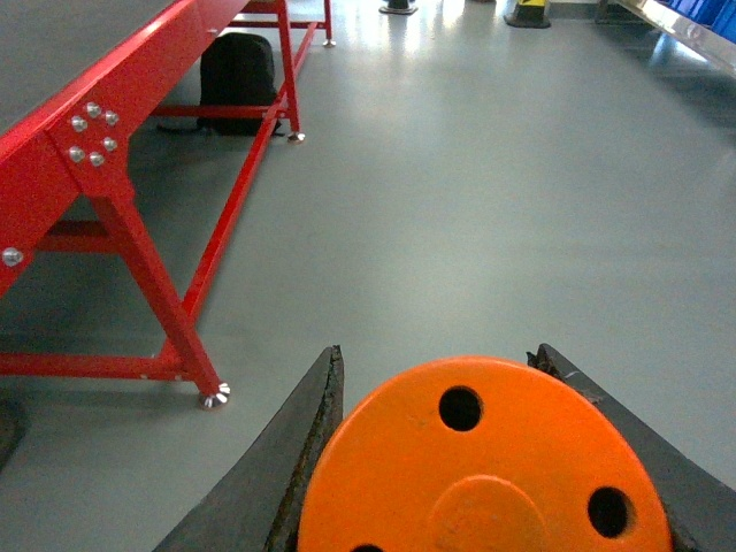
The orange cap at 483,459 appears at a camera distance of 62 millimeters.
The camera sees the point at 273,442 at a depth of 73 millimeters.
Between the point at 357,496 and the point at 67,108, the nearer to the camera turns out to be the point at 357,496.
Of the point at 174,361 and the point at 462,470, the more distant from the viewpoint is the point at 174,361.
Looking through the camera, the point at 368,467 is about 61 millimeters away.
The real-world distance between the orange cap at 483,459 and the point at 67,108 is approximately 680 millimeters.
The scene depth at the point at 18,69 is 626 millimeters.
